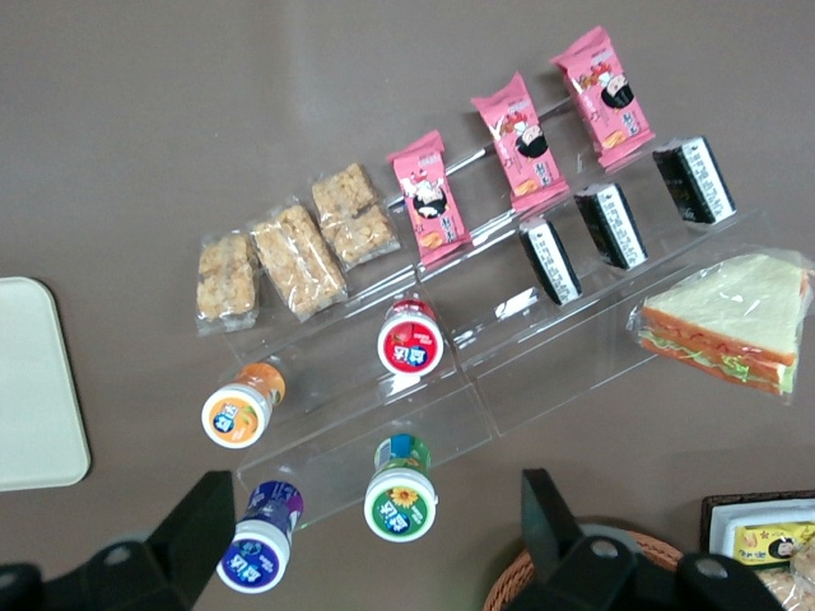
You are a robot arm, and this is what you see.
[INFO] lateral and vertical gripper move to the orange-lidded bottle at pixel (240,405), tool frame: left by 14.1 centimetres and down by 6.6 centimetres
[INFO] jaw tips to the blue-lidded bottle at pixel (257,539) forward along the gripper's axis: 20.4 centimetres
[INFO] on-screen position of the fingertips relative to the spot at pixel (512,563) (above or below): above
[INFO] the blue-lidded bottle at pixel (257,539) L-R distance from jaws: left by 11.2 centimetres
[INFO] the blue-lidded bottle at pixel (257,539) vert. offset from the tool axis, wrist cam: down by 15.5 centimetres
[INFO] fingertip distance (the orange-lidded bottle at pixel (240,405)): 30.2 centimetres
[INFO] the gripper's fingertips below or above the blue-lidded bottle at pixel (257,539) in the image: above
